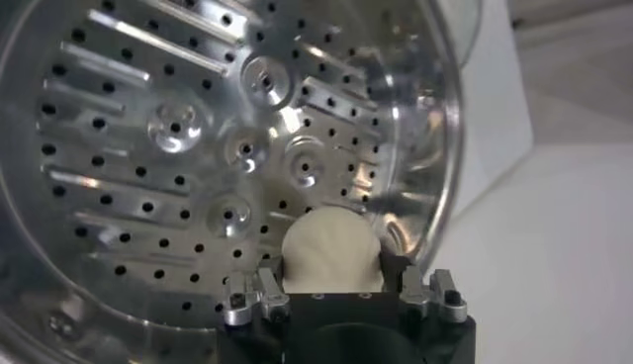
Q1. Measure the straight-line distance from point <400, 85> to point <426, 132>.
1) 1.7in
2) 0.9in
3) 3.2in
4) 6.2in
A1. 1)

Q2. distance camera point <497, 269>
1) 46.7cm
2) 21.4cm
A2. 1)

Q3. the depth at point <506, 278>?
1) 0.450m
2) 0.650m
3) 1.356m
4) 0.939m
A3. 1)

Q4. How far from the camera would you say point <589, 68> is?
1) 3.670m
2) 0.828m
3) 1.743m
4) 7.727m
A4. 2)

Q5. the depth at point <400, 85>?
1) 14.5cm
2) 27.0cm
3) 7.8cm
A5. 2)

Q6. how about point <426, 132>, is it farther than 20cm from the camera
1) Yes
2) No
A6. 1)

